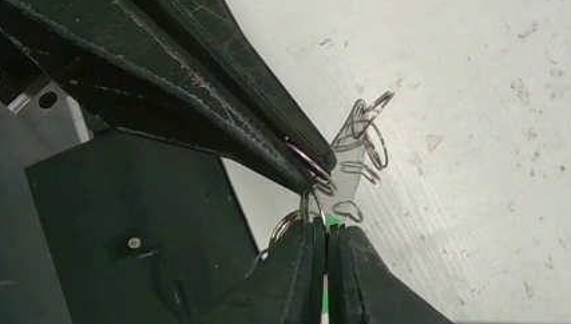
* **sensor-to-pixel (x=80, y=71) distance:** 17 cm
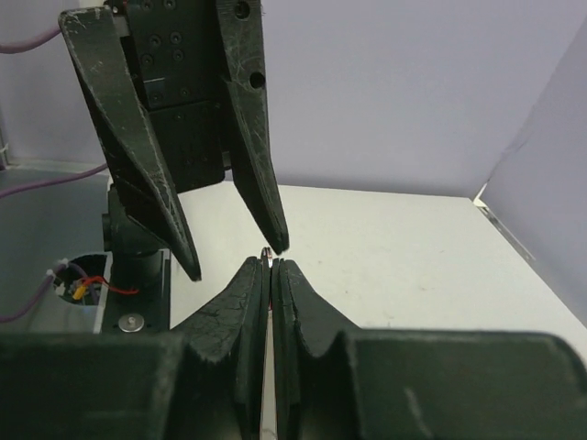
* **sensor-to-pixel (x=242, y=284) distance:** 11 cm
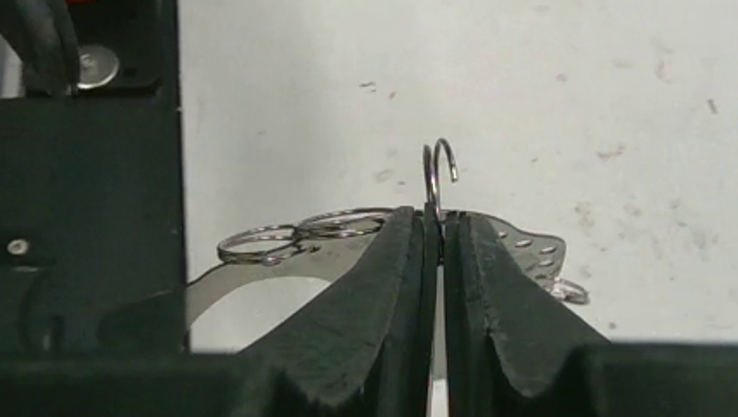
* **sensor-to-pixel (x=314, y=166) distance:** 43 cm
